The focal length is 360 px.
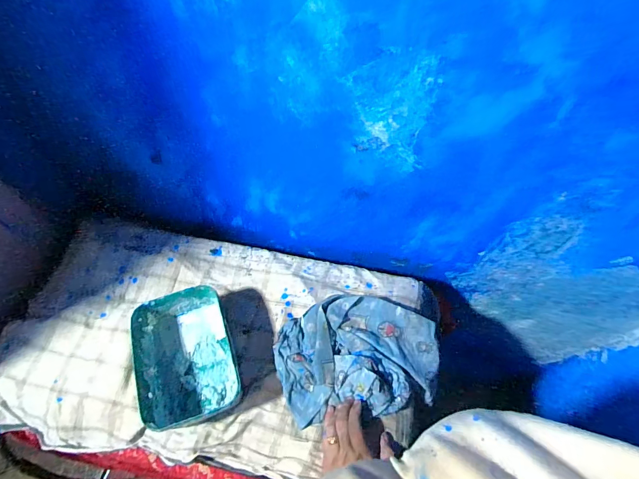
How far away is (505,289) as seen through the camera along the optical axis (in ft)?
2.526

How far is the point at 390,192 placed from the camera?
0.621 m

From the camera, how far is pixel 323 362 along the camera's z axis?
58.4 cm

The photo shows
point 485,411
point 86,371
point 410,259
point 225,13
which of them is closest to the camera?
point 485,411

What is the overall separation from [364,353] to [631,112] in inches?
18.57

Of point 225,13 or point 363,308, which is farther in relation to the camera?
point 363,308

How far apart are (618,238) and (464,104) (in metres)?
0.372

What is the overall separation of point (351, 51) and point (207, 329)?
503 mm

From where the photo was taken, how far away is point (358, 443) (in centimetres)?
52.5

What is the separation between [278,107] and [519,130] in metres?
0.322

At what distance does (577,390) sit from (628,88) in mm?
876

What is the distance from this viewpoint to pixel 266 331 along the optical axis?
66.6cm

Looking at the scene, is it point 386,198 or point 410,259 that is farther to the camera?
point 410,259

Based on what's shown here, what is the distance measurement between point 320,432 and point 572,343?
728mm

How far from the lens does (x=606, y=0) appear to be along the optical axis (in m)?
0.328

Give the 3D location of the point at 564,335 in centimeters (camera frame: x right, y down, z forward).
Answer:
(60.3, 23.6, 89.3)

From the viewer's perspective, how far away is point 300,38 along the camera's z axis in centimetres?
41.6

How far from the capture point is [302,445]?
565 mm

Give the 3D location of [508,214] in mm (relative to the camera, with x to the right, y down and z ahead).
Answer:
(313, -42, 600)

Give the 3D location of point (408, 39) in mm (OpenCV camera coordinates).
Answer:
(97, -217, 393)

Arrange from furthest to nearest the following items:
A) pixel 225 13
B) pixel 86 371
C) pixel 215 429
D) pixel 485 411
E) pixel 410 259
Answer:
pixel 410 259
pixel 86 371
pixel 215 429
pixel 225 13
pixel 485 411

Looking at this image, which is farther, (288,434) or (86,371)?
(86,371)

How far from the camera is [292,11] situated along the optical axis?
39.4cm
